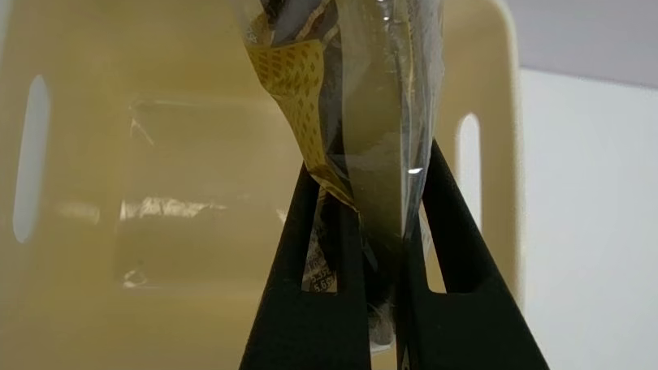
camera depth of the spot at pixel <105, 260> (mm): 217
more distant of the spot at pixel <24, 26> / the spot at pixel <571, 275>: spot at pixel <571, 275>
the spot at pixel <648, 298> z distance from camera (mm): 286
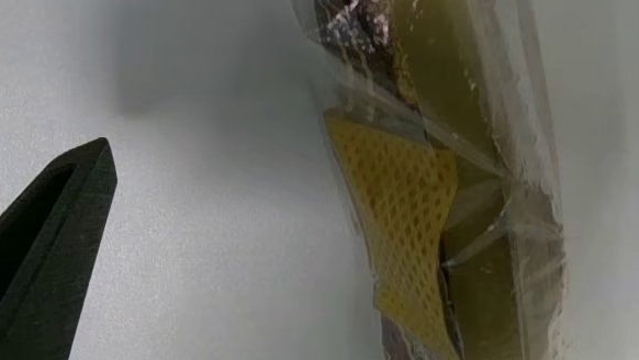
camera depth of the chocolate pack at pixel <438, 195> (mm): 108
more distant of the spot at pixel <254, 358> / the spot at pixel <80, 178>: spot at pixel <254, 358>
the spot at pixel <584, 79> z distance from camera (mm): 139
